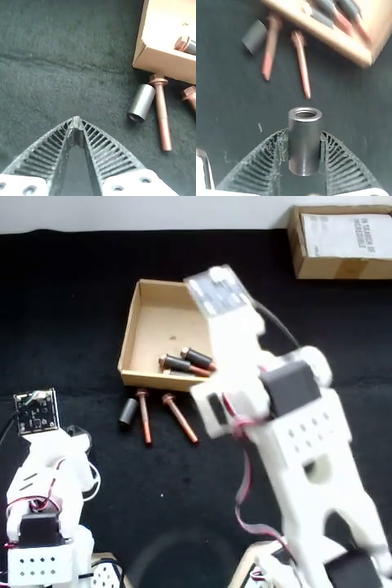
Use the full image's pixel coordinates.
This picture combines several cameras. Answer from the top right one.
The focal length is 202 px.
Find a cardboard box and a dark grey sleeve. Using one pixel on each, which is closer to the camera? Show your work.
Cardboard box: at (354, 44), depth ≈ 24.0 cm
Dark grey sleeve: at (304, 147), depth ≈ 11.7 cm
Depths: 11.7 < 24.0
Closer: dark grey sleeve
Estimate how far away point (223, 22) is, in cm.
27.8
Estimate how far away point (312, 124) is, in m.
0.114
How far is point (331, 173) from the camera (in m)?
0.094
